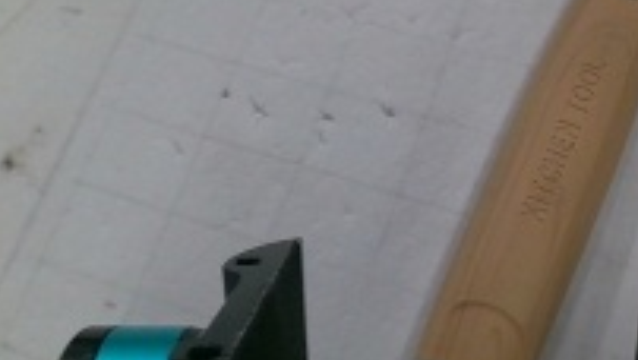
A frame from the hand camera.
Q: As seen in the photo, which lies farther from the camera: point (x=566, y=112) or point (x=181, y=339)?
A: Point (x=566, y=112)
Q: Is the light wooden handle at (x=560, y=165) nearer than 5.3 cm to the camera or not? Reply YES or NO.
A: NO
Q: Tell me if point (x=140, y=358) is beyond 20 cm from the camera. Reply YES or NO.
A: NO
